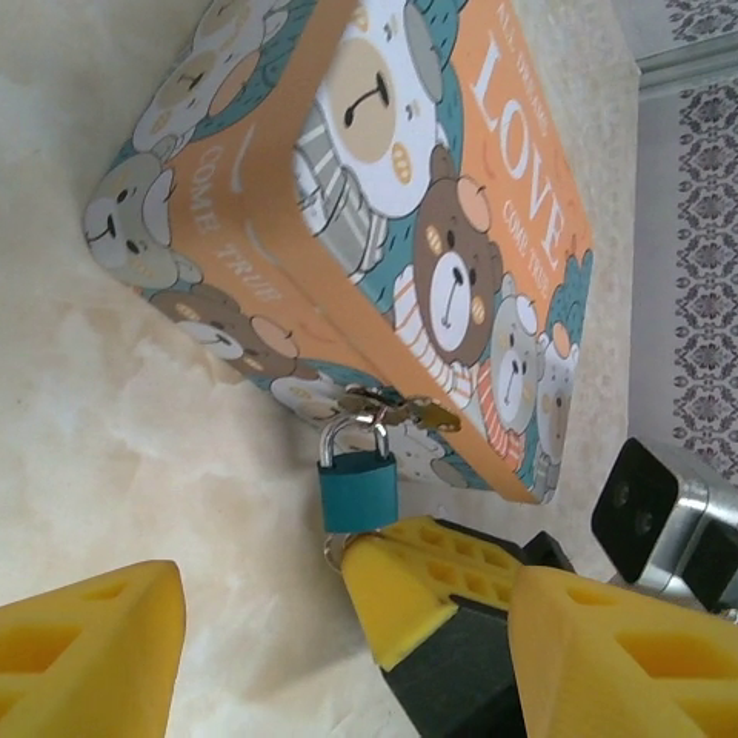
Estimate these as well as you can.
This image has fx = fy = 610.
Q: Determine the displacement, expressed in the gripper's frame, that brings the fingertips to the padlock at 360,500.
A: Right: 0.4cm, down: 4.6cm, forward: 8.2cm.
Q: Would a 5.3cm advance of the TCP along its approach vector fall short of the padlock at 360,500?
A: Yep.
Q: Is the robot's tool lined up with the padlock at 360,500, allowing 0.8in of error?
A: Nope.
